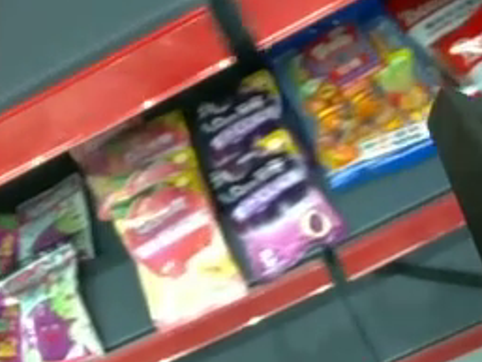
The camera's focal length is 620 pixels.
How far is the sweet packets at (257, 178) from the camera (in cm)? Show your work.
Actual span ≈ 12.0 cm
Edges: (214, 200), (306, 154)
Span in the image = √((306 - 214)² + (200 - 154)²) = 103 px
Depth = focal length × actual span / span in the image = 620 × 12.0 / 103 = 72.2 cm
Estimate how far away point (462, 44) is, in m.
0.694
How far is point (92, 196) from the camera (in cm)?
83.0
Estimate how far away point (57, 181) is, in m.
0.867
